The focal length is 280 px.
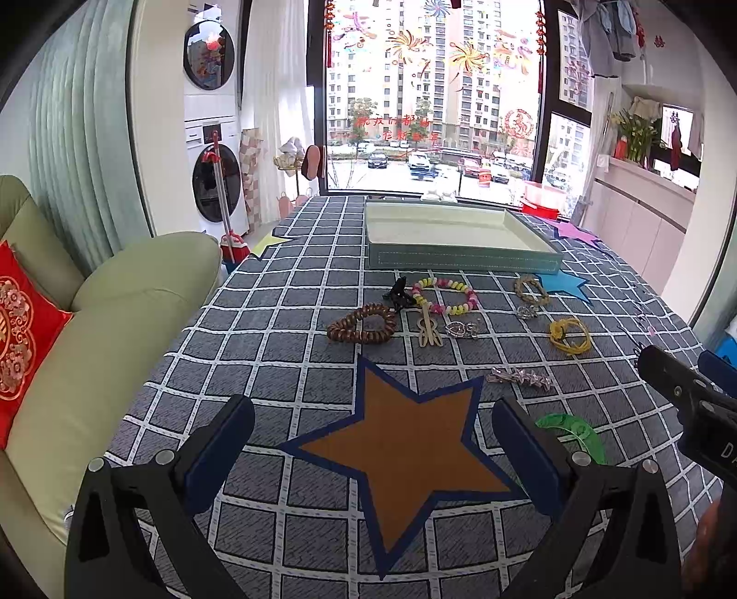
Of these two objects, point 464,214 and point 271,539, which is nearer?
point 271,539

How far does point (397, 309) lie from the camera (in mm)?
283

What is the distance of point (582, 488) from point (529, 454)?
0.083 ft

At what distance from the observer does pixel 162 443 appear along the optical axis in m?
0.152

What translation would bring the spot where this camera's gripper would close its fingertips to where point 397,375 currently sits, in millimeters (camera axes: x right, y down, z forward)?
(21, 13, 89)

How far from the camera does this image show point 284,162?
67.33 inches

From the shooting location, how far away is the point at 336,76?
156.7 cm

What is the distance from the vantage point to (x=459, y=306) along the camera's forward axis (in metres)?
0.282

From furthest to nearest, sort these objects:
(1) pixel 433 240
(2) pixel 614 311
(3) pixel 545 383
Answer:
(1) pixel 433 240 > (2) pixel 614 311 > (3) pixel 545 383

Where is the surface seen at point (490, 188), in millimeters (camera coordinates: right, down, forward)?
(966, -1029, 1998)

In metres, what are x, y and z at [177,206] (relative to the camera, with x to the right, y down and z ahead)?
(-0.738, -0.412, 0.836)

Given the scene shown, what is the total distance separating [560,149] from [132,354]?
272.9 centimetres

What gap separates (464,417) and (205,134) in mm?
1757

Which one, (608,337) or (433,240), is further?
(433,240)

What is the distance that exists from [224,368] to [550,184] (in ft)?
8.386

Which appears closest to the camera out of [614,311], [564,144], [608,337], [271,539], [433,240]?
[271,539]

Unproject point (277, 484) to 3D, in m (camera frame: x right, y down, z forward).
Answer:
(-0.058, 0.103, 0.145)

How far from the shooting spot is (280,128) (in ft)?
5.517

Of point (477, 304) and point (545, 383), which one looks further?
point (477, 304)

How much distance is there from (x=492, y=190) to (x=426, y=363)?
2269 mm

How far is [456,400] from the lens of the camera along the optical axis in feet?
0.652

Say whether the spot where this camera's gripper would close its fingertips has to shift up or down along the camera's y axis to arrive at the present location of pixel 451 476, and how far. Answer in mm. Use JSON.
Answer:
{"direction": "down", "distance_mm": 65}

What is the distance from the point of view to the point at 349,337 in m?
0.247

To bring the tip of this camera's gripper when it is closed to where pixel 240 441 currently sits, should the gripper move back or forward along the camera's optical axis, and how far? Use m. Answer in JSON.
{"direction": "back", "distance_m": 0.043}

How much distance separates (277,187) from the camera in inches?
73.23

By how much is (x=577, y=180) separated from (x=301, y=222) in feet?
8.096

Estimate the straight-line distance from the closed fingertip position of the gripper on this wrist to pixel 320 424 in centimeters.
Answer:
7.4
